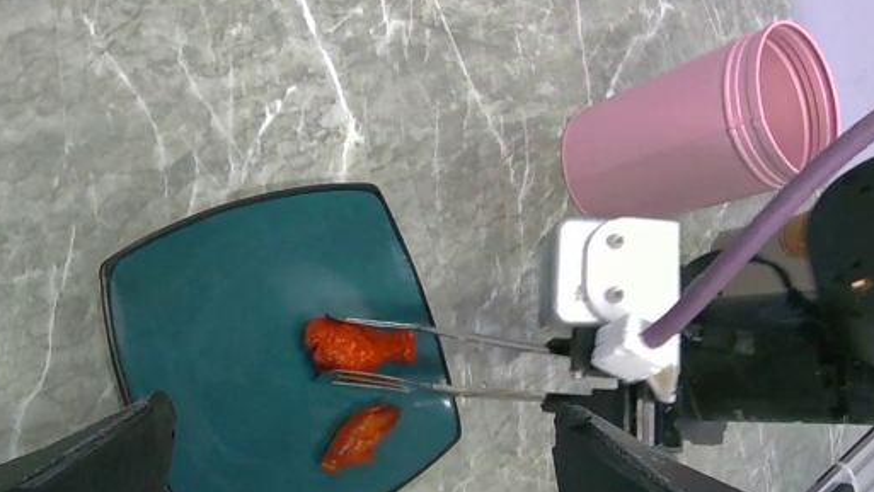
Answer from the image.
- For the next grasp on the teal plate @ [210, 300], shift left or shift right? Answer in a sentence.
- It's left for the teal plate.
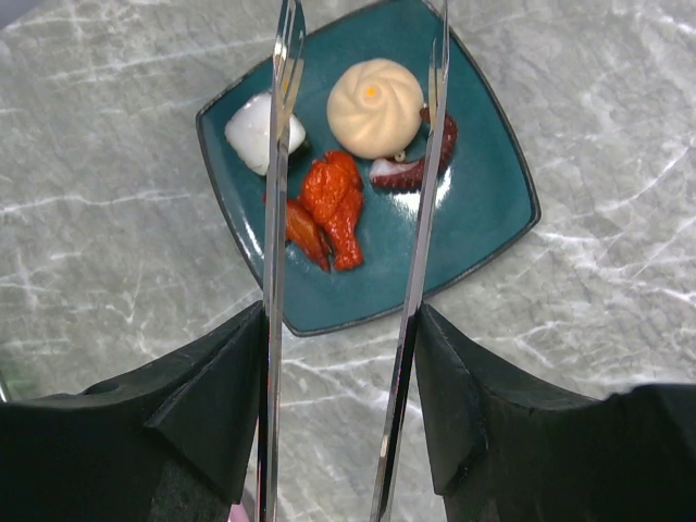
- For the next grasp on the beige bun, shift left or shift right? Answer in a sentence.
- It's right for the beige bun.
